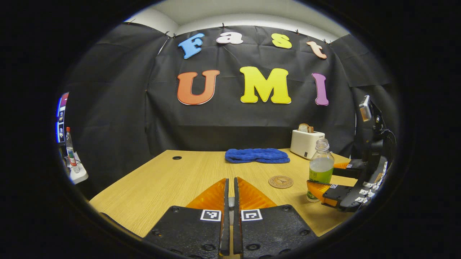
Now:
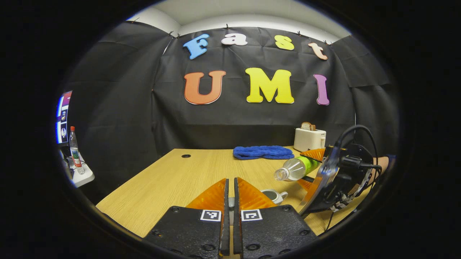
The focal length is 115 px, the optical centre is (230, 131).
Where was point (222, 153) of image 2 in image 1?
[213, 155]
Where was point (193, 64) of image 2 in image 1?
[187, 63]
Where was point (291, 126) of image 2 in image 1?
[287, 128]
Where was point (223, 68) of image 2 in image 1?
[217, 67]
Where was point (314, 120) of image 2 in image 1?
[312, 122]
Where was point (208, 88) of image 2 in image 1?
[201, 88]
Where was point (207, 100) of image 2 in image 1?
[200, 101]
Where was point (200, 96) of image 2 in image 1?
[193, 97]
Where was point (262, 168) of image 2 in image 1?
[253, 173]
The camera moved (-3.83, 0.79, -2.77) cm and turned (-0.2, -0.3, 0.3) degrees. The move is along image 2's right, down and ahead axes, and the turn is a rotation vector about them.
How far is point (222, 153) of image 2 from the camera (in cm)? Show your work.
Same point in image 1: (213, 155)
Lens distortion: small
Without the rotation = (213, 155) rotated by (0.2, 0.3, -0.3) degrees = (214, 155)
Shift in x = 214 − 222 = -8 px, too small to triangulate
Depth ≈ 66.2 cm
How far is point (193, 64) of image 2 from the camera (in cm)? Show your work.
Same point in image 1: (187, 63)
Lens distortion: too large to triangulate
Depth ≈ 71.2 cm
